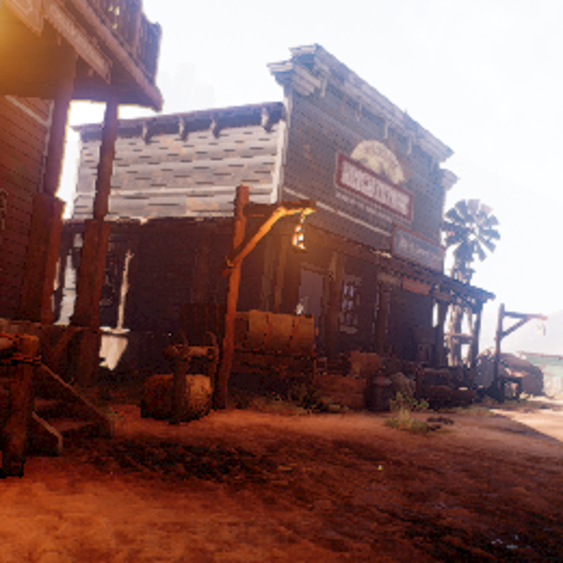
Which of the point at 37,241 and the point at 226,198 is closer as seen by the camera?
the point at 37,241

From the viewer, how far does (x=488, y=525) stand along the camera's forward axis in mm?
4452

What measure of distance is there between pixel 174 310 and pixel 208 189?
3433mm

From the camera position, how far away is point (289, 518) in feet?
13.7

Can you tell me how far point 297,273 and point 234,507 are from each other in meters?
13.9

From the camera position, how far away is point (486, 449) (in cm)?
868

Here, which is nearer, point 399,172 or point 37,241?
point 37,241

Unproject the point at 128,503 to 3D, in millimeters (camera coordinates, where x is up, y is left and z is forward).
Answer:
(-1345, 897, 4221)

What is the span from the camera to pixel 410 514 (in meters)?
4.58

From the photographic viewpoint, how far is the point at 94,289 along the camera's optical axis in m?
11.0

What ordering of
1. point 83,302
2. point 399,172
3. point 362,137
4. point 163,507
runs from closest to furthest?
1. point 163,507
2. point 83,302
3. point 362,137
4. point 399,172

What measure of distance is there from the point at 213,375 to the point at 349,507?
529 cm

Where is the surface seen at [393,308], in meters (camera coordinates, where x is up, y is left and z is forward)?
(-0.95, -3.84, 23.00)

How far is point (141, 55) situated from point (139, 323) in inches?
404

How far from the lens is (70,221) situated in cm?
1909

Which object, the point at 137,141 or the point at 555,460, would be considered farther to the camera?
the point at 137,141

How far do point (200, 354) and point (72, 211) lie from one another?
1471cm

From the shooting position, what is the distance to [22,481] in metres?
4.47

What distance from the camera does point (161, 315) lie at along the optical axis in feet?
64.4

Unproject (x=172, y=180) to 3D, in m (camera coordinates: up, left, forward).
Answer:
(2.78, 2.96, 20.15)

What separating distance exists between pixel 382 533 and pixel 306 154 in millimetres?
15519

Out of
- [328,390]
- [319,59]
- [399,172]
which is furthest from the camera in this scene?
[399,172]

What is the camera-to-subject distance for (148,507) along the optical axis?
4152 mm
